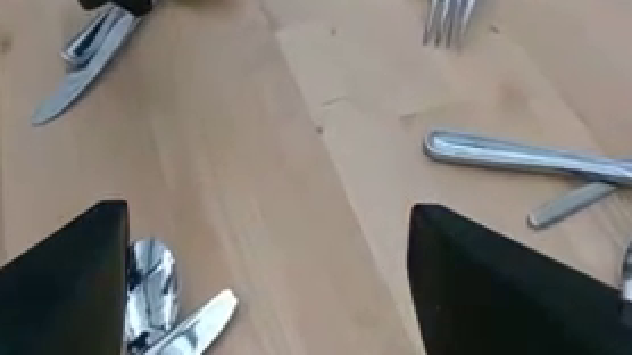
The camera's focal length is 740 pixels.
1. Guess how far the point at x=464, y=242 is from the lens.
9.5 centimetres.
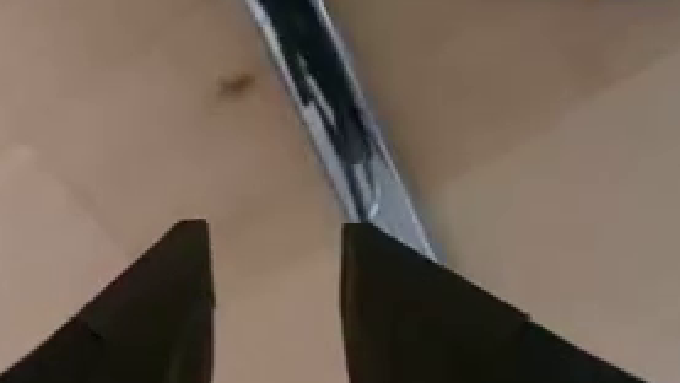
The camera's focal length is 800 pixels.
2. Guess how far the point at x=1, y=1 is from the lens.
11.3 centimetres.
